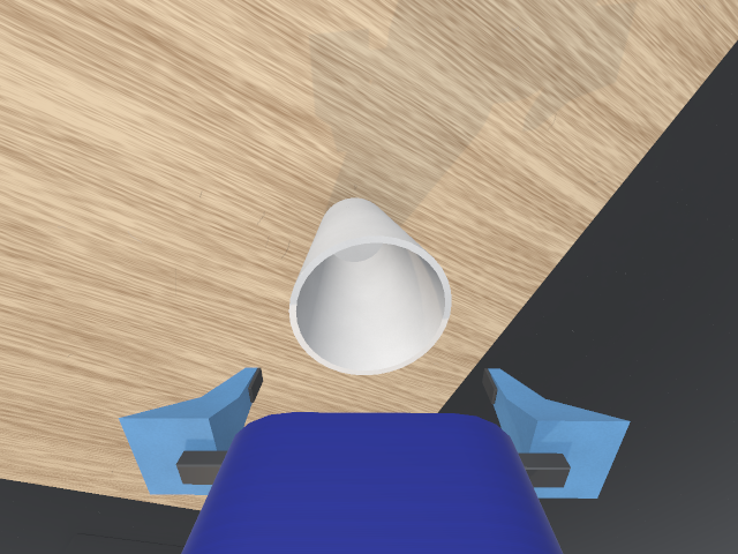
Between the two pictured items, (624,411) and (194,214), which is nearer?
(194,214)

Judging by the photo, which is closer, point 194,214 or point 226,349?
point 194,214

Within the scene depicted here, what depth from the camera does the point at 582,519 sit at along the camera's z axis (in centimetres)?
207.2

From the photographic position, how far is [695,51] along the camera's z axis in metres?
0.217

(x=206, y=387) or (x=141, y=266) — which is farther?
(x=206, y=387)

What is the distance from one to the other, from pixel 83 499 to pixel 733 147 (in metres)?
2.872

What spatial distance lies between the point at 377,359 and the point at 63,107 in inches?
9.13

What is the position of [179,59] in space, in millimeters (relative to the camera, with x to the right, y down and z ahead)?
(-108, -124, 189)

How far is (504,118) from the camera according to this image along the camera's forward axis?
223mm

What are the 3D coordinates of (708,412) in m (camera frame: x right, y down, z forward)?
(1.755, 0.700, 1.712)

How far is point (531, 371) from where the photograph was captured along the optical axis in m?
1.434

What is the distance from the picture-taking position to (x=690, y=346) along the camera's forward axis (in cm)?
147.6

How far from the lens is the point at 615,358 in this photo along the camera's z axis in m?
1.456

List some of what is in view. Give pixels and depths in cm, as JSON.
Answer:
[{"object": "cup", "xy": [367, 293], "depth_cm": 21.8}]

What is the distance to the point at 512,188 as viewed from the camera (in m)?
0.246

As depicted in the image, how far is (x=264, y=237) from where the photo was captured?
0.241m

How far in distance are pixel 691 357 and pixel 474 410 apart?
1016mm

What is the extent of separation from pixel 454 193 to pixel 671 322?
1694 mm
